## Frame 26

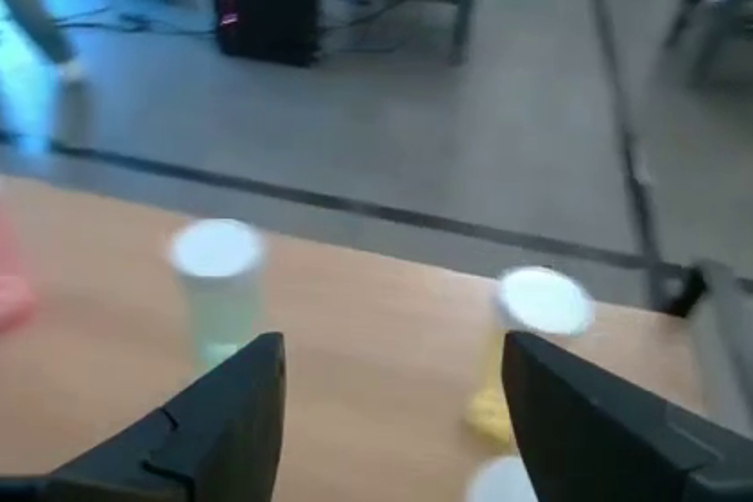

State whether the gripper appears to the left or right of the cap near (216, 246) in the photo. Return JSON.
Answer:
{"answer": "right"}
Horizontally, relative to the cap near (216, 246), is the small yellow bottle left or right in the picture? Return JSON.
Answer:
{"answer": "right"}
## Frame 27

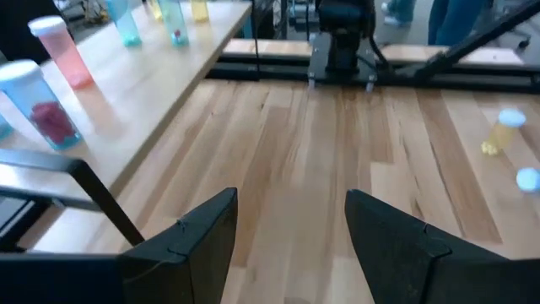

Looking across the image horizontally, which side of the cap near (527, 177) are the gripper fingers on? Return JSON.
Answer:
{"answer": "left"}
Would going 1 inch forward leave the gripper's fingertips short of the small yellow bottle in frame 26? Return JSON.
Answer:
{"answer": true}
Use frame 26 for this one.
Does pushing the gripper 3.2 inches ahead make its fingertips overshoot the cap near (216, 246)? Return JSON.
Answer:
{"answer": true}
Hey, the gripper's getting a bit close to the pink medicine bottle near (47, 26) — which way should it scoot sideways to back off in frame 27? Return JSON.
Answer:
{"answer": "right"}
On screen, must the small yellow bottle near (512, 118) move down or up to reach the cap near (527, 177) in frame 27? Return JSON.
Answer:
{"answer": "down"}
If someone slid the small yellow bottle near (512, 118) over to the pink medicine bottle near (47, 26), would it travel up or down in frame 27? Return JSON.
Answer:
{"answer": "up"}
